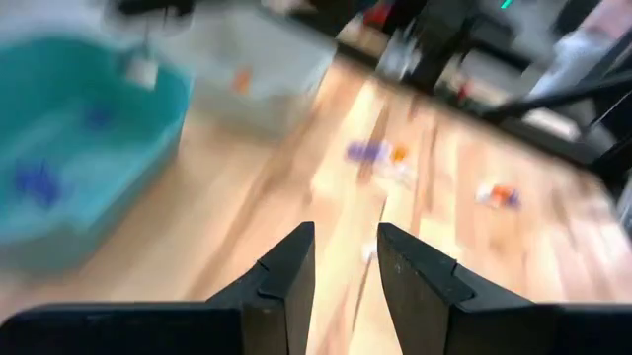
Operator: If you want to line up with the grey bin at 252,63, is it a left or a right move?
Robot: My answer: left.
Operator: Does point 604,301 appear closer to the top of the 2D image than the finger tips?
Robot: No.
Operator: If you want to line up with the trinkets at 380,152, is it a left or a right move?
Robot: My answer: right.
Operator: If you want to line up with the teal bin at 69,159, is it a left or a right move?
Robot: My answer: left.
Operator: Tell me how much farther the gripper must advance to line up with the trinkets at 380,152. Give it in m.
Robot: 0.322 meters in the pointing direction.
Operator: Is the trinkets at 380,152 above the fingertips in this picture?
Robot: Yes.
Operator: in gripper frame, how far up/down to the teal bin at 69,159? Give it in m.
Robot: It's 0.024 meters down.
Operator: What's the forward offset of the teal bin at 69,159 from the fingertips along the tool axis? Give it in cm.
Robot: 17.8 centimeters along the approach axis.
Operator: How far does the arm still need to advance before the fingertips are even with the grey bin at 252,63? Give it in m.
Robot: Close to 0.397 meters.
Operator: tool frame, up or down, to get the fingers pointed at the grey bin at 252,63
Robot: Shift up.
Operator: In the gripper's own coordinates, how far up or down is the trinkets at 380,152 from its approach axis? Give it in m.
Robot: You'd move 0.056 meters down.
